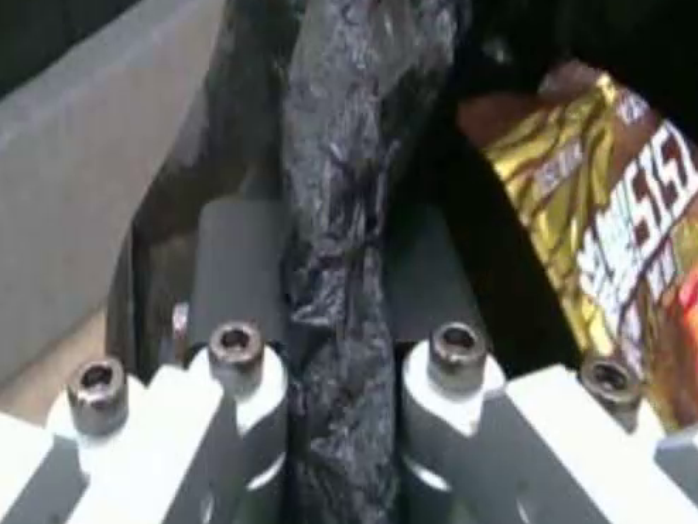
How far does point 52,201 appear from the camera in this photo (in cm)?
56.5

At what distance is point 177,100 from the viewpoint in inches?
26.14

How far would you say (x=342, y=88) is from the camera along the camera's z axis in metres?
0.10

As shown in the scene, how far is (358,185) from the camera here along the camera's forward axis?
0.10m

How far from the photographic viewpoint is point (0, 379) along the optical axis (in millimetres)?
573

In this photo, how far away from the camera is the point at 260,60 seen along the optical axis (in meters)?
0.13

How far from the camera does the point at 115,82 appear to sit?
59.1 centimetres

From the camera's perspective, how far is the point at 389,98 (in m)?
0.11

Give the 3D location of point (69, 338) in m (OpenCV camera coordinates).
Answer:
(-0.259, 0.054, 0.620)

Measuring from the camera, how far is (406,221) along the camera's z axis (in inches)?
4.70

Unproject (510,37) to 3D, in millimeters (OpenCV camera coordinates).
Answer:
(38, -40, 169)

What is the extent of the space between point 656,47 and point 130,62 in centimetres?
50.8

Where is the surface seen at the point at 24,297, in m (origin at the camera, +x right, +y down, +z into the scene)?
(-0.279, 0.024, 0.568)

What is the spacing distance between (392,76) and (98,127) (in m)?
0.54
